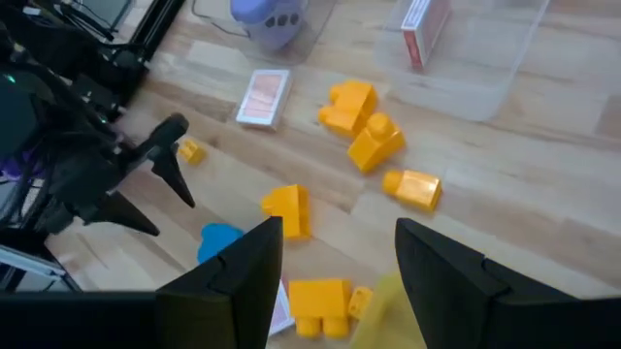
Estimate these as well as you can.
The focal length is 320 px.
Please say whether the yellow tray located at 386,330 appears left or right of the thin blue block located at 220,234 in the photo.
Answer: Right.
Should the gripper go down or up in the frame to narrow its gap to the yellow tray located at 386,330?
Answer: Down.
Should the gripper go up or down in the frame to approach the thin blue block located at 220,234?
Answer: Down.
